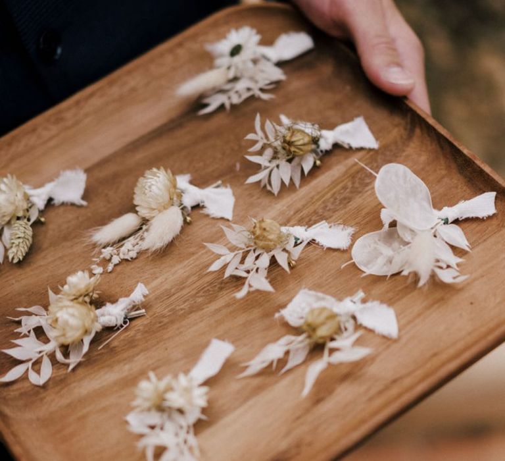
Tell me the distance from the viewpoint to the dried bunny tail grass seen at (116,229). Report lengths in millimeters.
494 mm
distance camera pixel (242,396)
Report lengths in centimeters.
43.8 cm
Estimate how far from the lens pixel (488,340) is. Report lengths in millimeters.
434 mm
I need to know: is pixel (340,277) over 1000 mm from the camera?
No
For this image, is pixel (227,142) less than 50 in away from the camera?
Yes
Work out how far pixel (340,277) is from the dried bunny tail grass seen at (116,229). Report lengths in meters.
0.131 m
